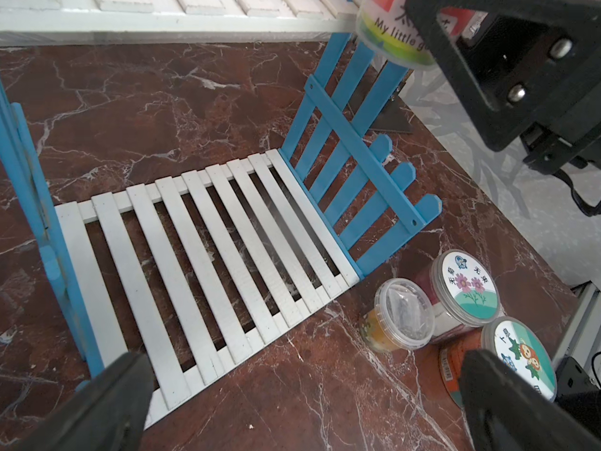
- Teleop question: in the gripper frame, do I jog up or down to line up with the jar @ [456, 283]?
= Down.
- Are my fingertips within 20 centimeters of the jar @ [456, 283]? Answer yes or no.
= No.
